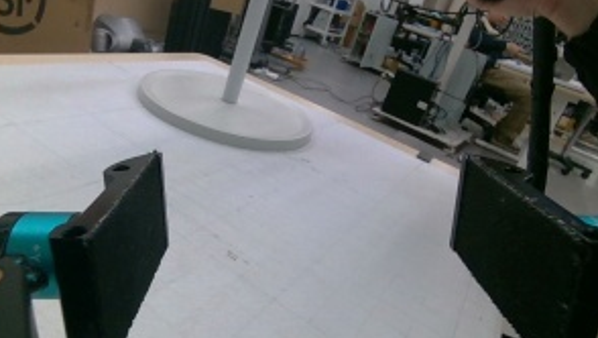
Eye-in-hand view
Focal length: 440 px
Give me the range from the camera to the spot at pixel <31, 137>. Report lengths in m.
0.331m.
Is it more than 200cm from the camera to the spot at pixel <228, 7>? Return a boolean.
True
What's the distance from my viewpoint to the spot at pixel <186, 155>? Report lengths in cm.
39.3cm.
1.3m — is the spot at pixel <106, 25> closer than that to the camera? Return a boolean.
False
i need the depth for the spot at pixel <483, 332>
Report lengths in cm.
30.4cm.
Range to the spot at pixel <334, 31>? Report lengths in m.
4.615m.
